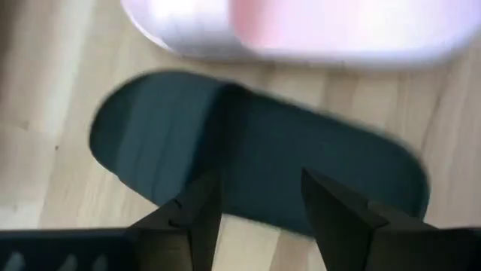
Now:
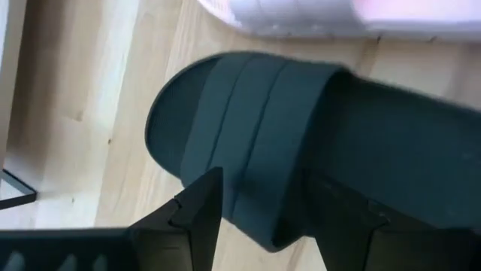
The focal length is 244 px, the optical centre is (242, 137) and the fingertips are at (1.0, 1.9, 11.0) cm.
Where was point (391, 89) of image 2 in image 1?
[274, 102]
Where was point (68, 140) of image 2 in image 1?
[13, 148]
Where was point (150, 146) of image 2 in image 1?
[94, 150]
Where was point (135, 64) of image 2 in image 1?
[83, 76]
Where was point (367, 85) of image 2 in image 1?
[258, 98]
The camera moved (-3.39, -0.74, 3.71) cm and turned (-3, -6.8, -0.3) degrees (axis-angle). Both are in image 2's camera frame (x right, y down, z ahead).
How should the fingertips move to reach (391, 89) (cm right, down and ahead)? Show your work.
Same point in image 1: (274, 102)
Lens distortion: small
Without the rotation = (274, 102) rotated by (3, 6.8, 0.3) degrees = (305, 88)
Shift in x = 305 - 391 = -86 px
Pixels from centre = 305 - 242 = 63 px
Depth = (focal length * move right - pixels from centre * move ahead) / shift = (244 * (-3.39) - 63 * 3.71) / (-86) = (-827.16 - 233.73) / (-86) = -1060.89 / (-86) = 12.3 cm
Right of the camera = (x - centre x) * depth / focal length = (391 - 242) * 12.3 / 244 = 7.5 cm
Down from the camera = (y - centre y) * depth / focal length = (89 - 137) * 12.3 / 244 = -2.4 cm
From the fingertips = (right, down, depth) - fingertips = (7.5, -2.4, 12.3) - (1.0, 1.9, 11.0) = (6.5, -4.3, 1.3) cm
Is that point where the fingertips would close? no
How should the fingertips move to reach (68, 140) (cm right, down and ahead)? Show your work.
Same point in image 1: (13, 148)
Lens distortion: small
Without the rotation = (13, 148) rotated by (3, 6.8, 0.3) degrees = (62, 134)
Shift in x = 62 - 68 = -6 px, too small to triangulate
Depth by eye ≈ 25.9 cm
Right of the camera ≈ -18.7 cm
Down from the camera ≈ 0.3 cm
From the fingertips = (right, down, depth) - fingertips = (-18.7, 0.3, 25.9) - (1.0, 1.9, 11.0) = (-19.7, -1.6, 14.9) cm
Is that point where the fingertips would close? no
